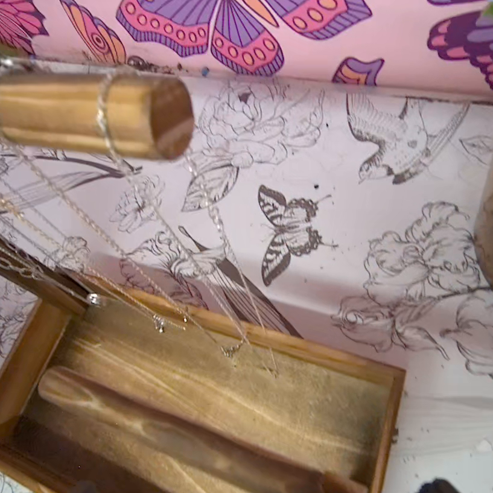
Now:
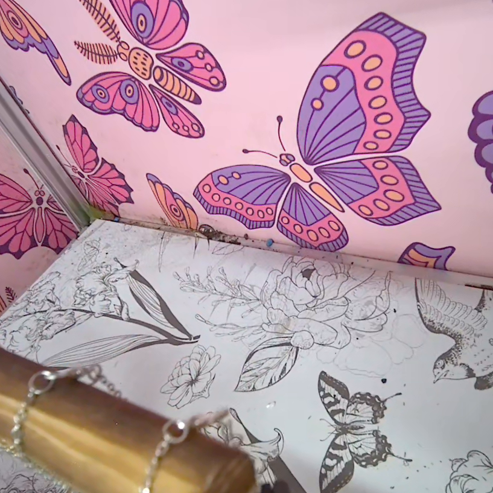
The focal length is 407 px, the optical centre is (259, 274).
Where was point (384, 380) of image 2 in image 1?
[316, 186]
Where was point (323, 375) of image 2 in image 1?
[262, 188]
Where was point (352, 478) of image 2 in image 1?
[289, 266]
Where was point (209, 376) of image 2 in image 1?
[155, 202]
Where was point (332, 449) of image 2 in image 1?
[271, 246]
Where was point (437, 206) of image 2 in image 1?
[368, 12]
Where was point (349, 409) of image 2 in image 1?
[286, 213]
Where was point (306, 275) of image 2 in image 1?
[243, 99]
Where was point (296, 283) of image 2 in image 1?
[234, 108]
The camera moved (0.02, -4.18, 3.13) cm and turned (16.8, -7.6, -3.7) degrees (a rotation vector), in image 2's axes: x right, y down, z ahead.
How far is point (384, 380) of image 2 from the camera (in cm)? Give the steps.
In image 1: (316, 186)
Lens distortion: small, but non-square pixels can throw off triangulation
Depth ≈ 33.4 cm
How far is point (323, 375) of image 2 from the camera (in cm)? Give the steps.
In image 1: (262, 188)
Lens distortion: small, but non-square pixels can throw off triangulation
Depth ≈ 35.6 cm
